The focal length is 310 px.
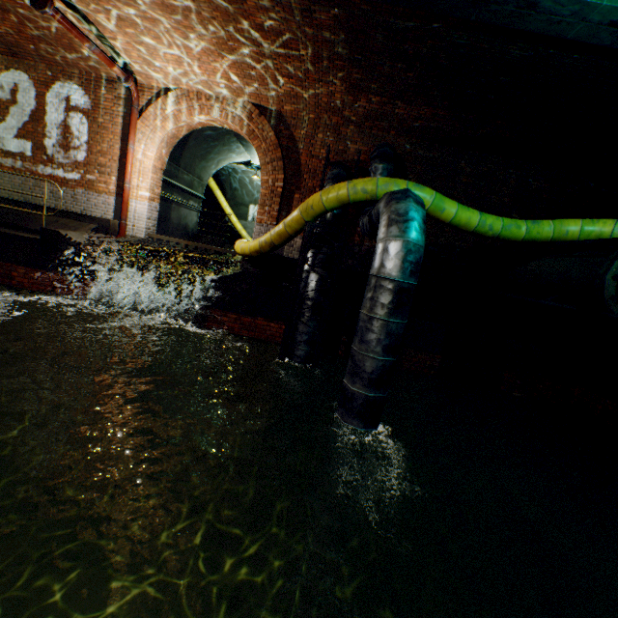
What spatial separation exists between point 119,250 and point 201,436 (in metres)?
5.20

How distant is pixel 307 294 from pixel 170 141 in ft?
22.6

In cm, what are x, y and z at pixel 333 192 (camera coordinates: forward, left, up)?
(552, -44, 208)

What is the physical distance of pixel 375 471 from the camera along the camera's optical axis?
24.6ft

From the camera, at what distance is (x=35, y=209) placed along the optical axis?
9.02m

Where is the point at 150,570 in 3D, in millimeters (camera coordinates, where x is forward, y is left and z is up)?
(5477, 2815, -4629)

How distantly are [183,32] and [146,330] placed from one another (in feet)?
21.1

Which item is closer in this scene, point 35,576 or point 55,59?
point 35,576

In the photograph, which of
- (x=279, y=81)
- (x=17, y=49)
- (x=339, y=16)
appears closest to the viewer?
(x=339, y=16)

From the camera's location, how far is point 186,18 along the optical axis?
5914 millimetres

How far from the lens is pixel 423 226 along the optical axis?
12.6ft

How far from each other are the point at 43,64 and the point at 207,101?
4663 millimetres

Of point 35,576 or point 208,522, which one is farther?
point 208,522

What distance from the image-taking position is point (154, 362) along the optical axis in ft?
24.7

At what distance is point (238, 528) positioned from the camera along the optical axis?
6.43 metres

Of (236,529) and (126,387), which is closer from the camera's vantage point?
(236,529)

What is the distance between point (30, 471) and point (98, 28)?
9765mm

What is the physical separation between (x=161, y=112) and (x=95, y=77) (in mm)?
2090

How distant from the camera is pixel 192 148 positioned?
11.3 metres

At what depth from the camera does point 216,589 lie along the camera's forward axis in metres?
5.40

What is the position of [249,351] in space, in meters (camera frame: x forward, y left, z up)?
(7.15, 1.37, -0.99)

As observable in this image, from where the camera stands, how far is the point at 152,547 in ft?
19.1

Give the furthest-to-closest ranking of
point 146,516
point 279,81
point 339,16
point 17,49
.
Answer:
point 17,49
point 279,81
point 146,516
point 339,16
